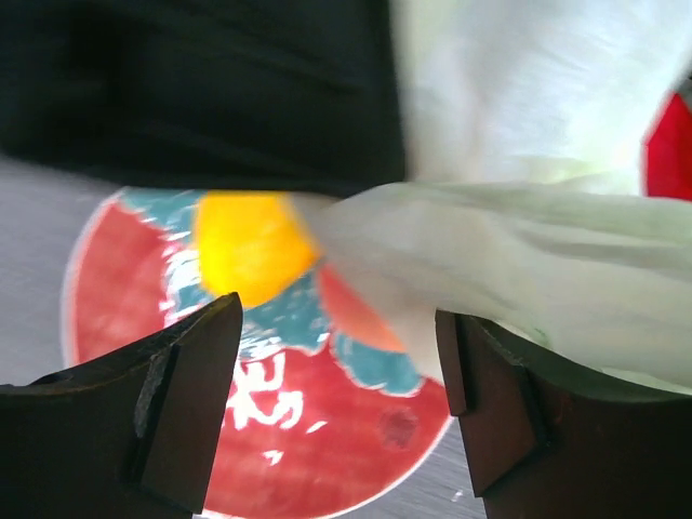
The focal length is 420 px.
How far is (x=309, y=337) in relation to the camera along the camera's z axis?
239 mm

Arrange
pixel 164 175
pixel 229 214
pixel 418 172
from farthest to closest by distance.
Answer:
pixel 229 214 > pixel 418 172 > pixel 164 175

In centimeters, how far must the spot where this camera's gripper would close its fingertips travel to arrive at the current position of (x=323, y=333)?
9.4

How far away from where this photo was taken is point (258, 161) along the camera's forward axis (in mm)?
78

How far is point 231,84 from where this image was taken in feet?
0.209

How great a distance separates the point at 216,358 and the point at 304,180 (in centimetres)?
6.5

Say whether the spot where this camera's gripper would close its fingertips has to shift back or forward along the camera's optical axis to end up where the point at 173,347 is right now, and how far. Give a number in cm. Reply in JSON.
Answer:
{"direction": "back", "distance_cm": 5.3}

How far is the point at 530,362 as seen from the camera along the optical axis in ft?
0.290

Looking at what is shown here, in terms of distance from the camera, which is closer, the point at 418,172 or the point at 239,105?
the point at 239,105

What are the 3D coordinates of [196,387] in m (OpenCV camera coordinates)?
(-0.038, 0.033, 0.107)

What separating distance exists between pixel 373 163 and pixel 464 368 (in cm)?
6.6

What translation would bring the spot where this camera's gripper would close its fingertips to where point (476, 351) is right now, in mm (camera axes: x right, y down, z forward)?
(37, 7, -38)

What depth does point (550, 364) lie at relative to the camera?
0.286 ft

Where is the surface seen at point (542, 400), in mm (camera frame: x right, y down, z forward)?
(34, 25, 74)

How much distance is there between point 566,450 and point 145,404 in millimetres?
75

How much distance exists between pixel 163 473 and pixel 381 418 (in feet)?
0.540

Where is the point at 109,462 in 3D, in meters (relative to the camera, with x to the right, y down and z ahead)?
(-0.039, 0.034, 0.069)

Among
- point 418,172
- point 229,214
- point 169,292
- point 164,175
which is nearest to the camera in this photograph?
point 164,175

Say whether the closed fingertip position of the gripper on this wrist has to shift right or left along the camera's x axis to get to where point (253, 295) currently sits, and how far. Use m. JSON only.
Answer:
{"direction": "left", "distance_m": 0.041}

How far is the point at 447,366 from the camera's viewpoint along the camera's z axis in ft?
0.468

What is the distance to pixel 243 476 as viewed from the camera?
0.751 feet

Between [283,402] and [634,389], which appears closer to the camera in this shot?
[634,389]

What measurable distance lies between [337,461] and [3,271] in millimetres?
215

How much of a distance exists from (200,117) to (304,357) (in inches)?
7.51

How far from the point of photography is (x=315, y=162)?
0.281 ft

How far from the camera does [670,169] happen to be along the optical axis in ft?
0.626

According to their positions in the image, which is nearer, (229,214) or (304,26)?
(304,26)
